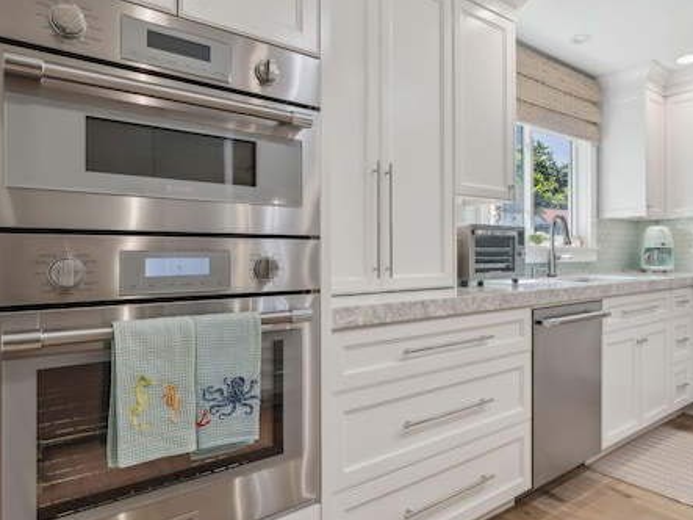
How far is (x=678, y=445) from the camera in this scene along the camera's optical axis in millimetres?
2650

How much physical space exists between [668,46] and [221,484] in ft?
11.7

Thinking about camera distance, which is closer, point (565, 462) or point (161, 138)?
point (161, 138)

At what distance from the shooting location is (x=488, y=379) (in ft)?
5.98

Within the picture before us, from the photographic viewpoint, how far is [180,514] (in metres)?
1.10

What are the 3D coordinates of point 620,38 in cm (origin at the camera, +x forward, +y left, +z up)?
(290, -170, 137)

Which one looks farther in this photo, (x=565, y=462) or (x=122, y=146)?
(x=565, y=462)

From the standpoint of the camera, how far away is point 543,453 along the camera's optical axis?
6.65 ft

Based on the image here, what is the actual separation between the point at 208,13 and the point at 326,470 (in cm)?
117

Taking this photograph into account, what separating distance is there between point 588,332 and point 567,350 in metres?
0.20

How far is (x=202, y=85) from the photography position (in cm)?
114

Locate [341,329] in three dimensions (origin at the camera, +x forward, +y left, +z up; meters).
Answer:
(1.42, 0.01, -0.20)

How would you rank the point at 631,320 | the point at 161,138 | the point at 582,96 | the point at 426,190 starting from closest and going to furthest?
1. the point at 161,138
2. the point at 426,190
3. the point at 631,320
4. the point at 582,96

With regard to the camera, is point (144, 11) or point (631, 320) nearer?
point (144, 11)

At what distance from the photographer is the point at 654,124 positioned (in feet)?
11.3

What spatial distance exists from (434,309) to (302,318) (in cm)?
55

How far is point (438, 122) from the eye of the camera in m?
2.03

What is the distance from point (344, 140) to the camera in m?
1.76

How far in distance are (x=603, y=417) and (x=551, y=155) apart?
191cm

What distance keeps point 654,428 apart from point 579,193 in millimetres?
1726

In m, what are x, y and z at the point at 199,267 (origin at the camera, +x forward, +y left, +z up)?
(1.12, 0.32, -0.02)

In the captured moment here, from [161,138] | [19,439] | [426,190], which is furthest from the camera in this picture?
[426,190]

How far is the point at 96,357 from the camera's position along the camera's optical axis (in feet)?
3.34
